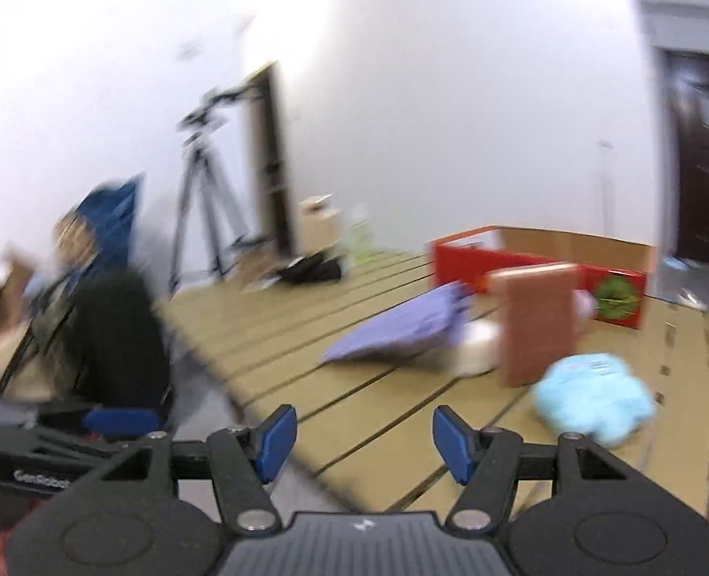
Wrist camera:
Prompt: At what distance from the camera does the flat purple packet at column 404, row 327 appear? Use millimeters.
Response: 311mm

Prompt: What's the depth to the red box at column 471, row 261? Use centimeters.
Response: 50.8cm

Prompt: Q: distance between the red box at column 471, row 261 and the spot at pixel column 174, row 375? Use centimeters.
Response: 135.3cm

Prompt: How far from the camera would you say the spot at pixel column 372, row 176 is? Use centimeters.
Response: 243.2cm

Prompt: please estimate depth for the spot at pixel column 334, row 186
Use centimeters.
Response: 280.2cm

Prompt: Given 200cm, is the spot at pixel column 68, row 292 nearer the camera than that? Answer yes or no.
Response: yes

